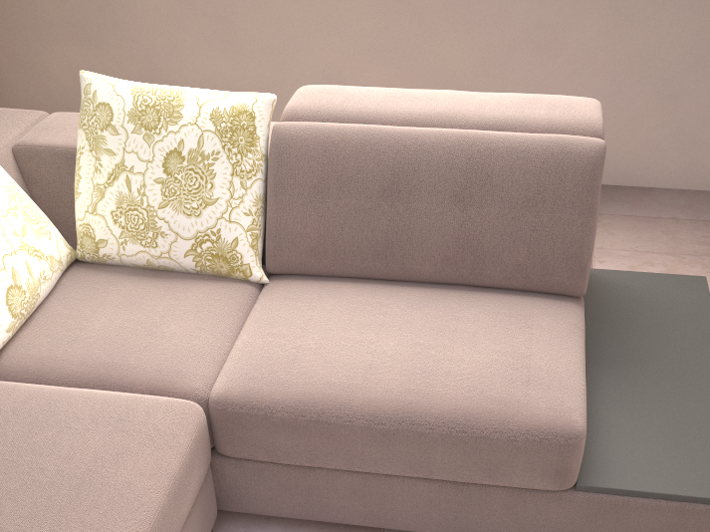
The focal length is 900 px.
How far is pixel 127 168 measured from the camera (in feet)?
7.60

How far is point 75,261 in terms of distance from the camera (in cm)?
240

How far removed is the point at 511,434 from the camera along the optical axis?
1.79m

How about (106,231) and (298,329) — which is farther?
(106,231)

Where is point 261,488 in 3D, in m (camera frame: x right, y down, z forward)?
(-0.21, 0.48, 1.97)

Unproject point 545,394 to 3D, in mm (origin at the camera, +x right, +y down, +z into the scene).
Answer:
(391, 254, 1860)

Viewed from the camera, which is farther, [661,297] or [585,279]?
[661,297]

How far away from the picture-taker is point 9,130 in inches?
103

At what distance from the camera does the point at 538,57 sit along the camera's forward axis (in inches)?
144

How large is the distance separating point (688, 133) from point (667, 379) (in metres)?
1.74

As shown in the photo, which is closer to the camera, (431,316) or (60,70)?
(431,316)

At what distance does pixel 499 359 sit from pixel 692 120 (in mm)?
2069

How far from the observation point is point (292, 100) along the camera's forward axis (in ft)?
8.12

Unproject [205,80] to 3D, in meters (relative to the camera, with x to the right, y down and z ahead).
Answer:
(-0.59, -0.70, 3.93)

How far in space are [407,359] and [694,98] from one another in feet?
7.08

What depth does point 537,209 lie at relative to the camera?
2.21 metres

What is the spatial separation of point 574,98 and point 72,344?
53.6 inches

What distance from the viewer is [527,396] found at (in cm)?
185

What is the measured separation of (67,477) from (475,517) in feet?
2.81

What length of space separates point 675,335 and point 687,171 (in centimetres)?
155

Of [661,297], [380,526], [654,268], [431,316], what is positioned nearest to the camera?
[380,526]

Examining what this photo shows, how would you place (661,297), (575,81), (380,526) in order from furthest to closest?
(575,81)
(661,297)
(380,526)

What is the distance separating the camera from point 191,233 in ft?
7.48
